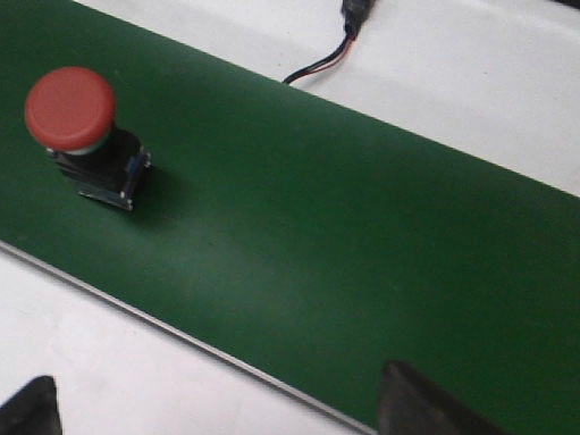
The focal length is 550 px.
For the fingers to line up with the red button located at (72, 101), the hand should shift 5.6 cm left.
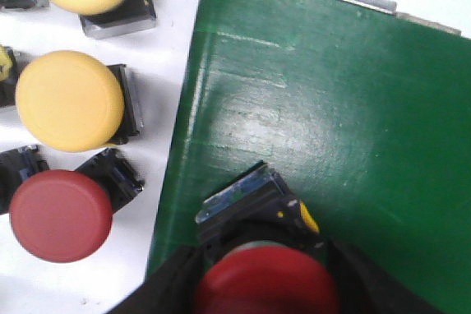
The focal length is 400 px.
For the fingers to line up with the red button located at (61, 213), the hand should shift 7.9 cm left.
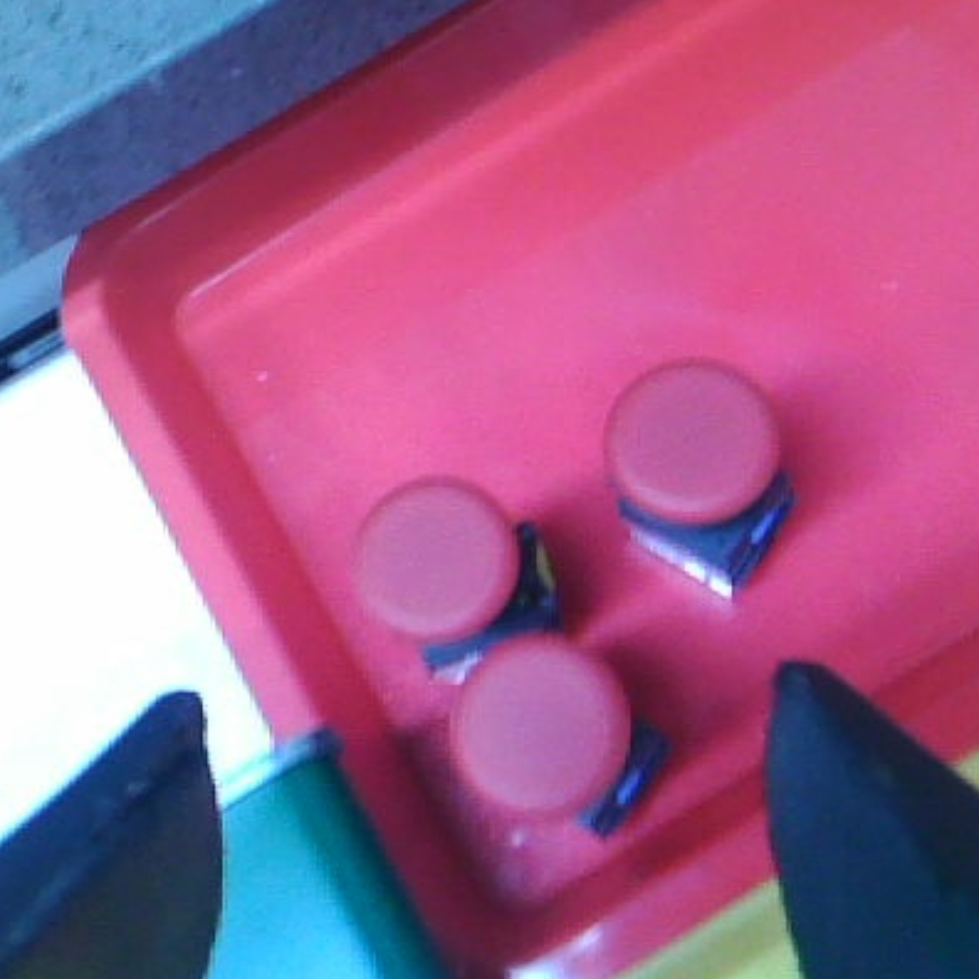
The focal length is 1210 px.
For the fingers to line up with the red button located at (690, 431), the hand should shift 4.4 cm right.
